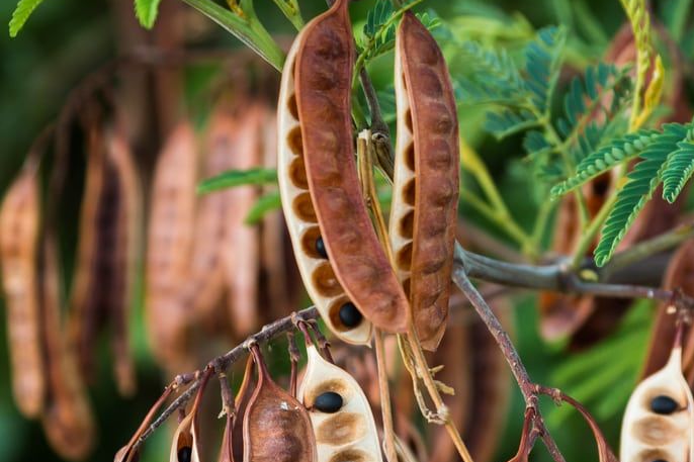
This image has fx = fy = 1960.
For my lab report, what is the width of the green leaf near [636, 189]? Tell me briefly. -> Looks like 0.8 centimeters.
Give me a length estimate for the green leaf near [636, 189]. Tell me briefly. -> About 4.5 centimeters, I think.
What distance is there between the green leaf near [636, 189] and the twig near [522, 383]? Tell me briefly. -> Estimated: 8.0 centimeters.
